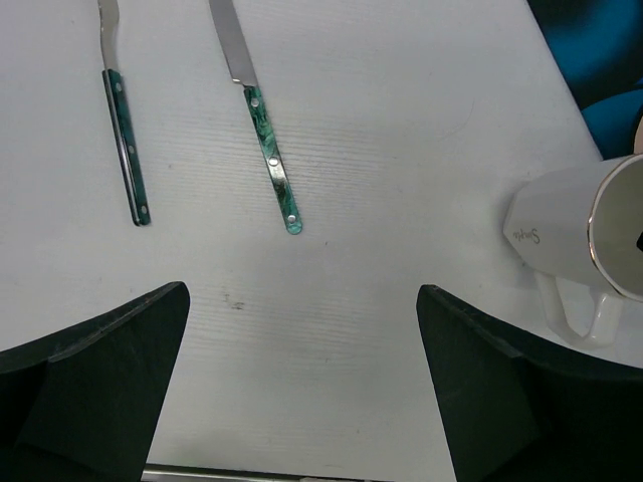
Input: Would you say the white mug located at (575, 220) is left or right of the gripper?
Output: right
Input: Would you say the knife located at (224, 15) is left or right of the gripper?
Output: left
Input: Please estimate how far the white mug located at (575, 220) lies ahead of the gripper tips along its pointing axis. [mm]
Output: 68
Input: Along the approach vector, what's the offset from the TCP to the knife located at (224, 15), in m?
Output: 0.239
